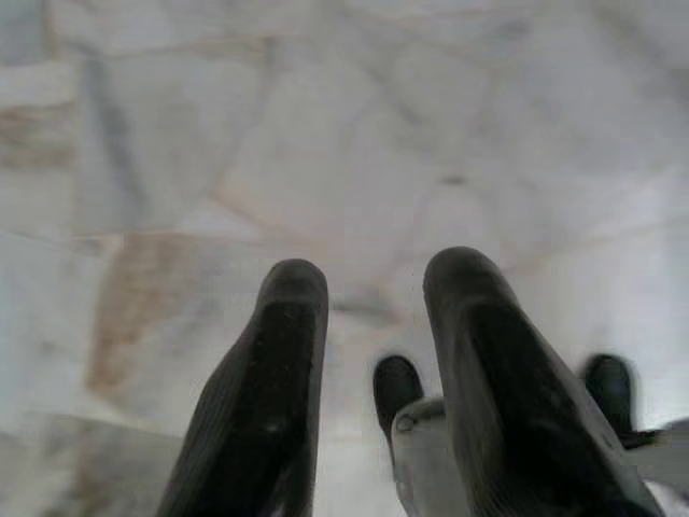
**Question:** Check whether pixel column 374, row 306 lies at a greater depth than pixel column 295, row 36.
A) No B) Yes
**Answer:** A)

